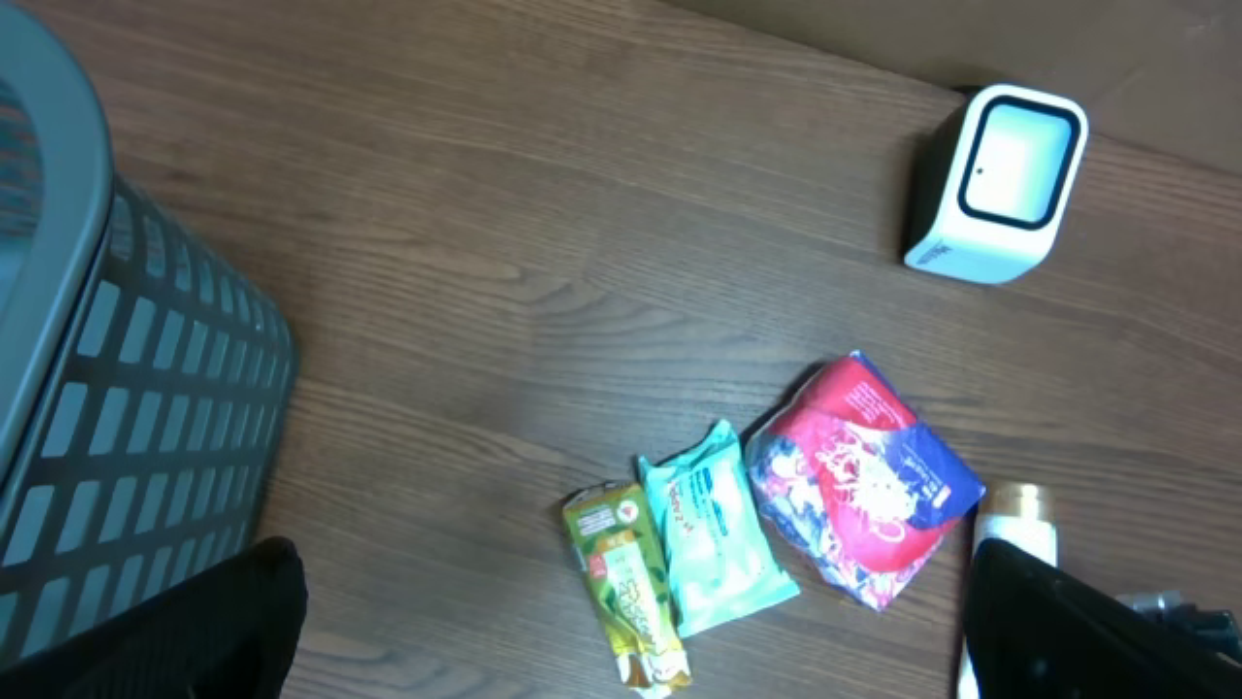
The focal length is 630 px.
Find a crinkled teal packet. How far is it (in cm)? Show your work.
Pixel: (730, 581)
Edges: (677, 457), (740, 616)
Apparent size = √((740 - 677)² + (616 - 457)²) = 171 px
Real size ≈ 11.6 cm
Distance from the camera = focal length × real size / apparent size = 630 × 11.6 / 171 = 42.7 cm
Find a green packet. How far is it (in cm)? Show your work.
Pixel: (606, 511)
Edges: (595, 603), (666, 579)
Apparent size = √((666 - 595)² + (603 - 579)²) = 75 px
Real size ≈ 4.9 cm
Distance from the camera = focal length × real size / apparent size = 630 × 4.9 / 75 = 41.2 cm
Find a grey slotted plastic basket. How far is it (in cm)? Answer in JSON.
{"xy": [148, 356], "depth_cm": 25.2}
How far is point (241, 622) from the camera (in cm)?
8.0
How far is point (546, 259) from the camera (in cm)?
48.3
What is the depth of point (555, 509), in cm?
45.5
